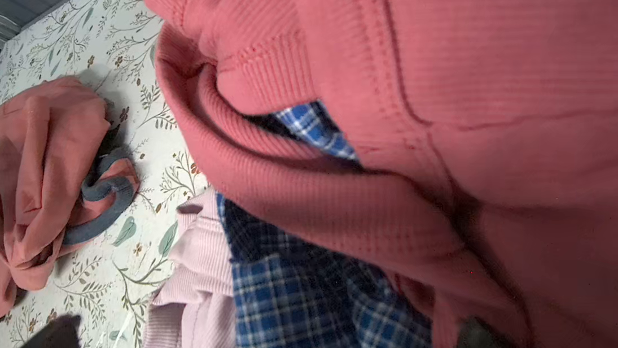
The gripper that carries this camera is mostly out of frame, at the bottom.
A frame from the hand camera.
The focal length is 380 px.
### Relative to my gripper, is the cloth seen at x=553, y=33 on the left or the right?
right

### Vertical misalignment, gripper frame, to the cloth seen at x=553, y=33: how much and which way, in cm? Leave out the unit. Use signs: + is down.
-7.1

